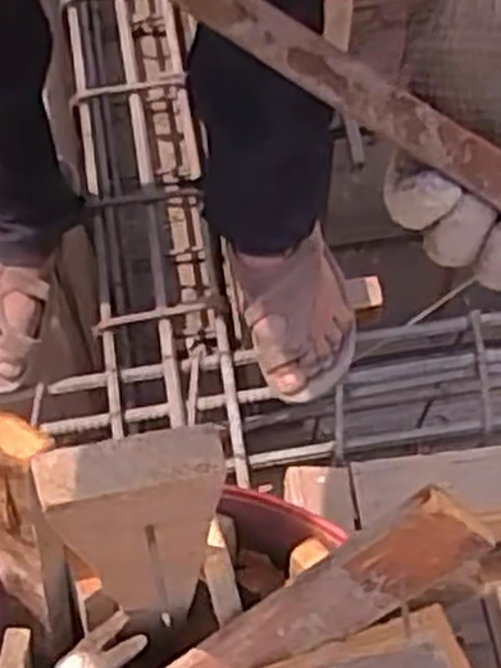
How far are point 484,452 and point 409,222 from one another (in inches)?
21.47

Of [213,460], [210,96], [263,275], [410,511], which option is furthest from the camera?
[263,275]

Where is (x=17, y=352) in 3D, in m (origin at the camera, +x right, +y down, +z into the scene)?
(-0.232, 0.019, 0.951)

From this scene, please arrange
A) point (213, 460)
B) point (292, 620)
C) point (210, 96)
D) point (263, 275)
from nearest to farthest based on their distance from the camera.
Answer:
point (213, 460), point (292, 620), point (210, 96), point (263, 275)

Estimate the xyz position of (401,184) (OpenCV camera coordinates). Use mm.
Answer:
(65, -63, 421)

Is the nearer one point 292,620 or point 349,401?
point 292,620

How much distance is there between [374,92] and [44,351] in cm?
64.5

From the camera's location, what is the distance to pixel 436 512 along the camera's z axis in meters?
0.395

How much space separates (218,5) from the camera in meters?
0.427

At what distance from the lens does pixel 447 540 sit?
1.315 feet

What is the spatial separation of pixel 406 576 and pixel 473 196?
16.5 centimetres

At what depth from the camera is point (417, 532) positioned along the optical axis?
404mm

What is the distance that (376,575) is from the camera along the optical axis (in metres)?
0.419

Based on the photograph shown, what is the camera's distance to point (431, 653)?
16.13 inches

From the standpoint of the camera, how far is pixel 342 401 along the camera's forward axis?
979 mm

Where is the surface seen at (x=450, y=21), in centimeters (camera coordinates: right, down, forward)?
(8.2, -12.7, 41.2)

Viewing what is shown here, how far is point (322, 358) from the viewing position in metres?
0.981

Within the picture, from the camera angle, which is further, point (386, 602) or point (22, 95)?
point (22, 95)

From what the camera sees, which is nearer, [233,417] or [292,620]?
[292,620]

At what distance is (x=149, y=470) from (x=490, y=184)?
7.95 inches

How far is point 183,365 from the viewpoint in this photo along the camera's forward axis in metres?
1.006

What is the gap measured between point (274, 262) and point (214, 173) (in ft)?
0.340

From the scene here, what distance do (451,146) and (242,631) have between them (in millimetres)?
241
